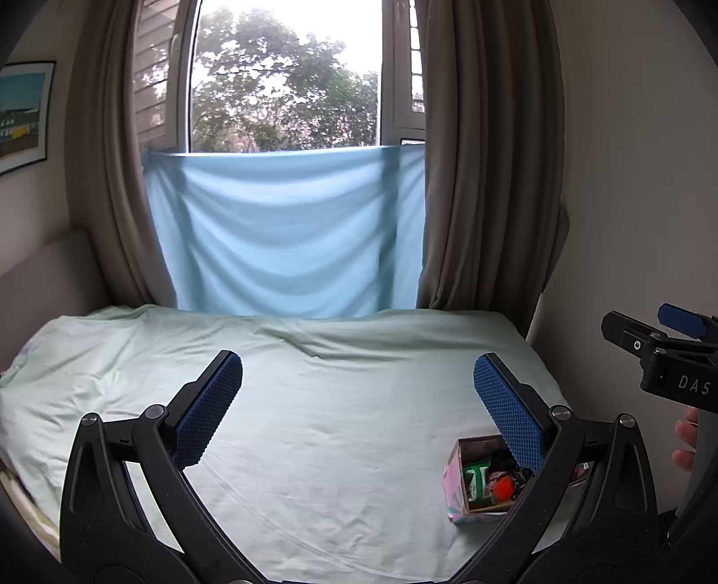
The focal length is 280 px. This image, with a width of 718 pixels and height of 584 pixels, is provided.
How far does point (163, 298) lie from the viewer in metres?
1.11

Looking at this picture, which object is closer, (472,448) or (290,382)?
(472,448)

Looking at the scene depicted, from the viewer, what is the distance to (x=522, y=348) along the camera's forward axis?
2.818 feet

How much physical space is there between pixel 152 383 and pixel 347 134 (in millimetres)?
1156

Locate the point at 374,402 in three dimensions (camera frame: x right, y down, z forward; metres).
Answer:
(0.051, 0.319, 0.722)

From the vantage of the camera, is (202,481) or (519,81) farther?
(519,81)

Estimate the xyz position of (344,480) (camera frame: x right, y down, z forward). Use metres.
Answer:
(-0.024, 0.430, 0.507)

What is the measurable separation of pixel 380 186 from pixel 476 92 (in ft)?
1.70

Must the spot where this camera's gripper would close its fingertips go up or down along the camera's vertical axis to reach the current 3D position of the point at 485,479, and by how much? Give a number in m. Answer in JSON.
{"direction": "down", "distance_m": 0.355}

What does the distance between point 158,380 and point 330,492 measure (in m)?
0.68

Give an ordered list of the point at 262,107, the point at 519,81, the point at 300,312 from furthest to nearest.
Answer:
the point at 300,312 > the point at 262,107 > the point at 519,81

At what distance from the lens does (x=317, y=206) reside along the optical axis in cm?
103.3

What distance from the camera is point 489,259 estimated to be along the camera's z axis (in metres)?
0.98

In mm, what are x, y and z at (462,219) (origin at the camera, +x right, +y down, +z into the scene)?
(361, -230, 867)

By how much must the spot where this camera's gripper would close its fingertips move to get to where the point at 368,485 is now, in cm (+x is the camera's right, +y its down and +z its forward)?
(2.9, 40.1, 36.3)

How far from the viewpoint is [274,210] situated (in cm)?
102.9

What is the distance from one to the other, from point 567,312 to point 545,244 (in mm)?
289

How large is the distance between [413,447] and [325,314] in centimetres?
74.1

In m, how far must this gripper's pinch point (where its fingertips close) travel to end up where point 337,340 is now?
0.80

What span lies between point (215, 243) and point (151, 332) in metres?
0.48

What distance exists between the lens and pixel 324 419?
2.194 ft

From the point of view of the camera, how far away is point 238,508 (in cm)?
41.4

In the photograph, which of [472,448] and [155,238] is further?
[155,238]

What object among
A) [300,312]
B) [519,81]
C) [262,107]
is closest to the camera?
[519,81]

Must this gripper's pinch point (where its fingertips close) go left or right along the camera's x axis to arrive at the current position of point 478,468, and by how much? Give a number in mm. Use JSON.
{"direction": "right", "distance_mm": 252}

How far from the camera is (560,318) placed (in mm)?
890

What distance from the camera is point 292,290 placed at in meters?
1.17
